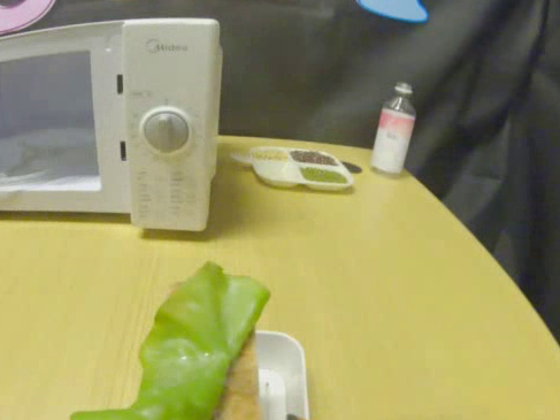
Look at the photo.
**How much more distant than the spot at pixel column 417, row 279 is the spot at pixel column 378, row 54? In inches, please.**
11.3

**What's the range from the camera to the spot at pixel column 227, row 200? In inches, please.**
18.4

**dist the spot at pixel column 110, row 360 to the spot at pixel column 378, row 54? In inches, please.**
28.6

**Camera-to-spot at pixel column 110, row 360 range? In inches, please.**
8.6

**From where the camera stands, is the spot at pixel column 120, row 244 or the spot at pixel column 12, row 350 closer?**
spot at pixel column 12, row 350

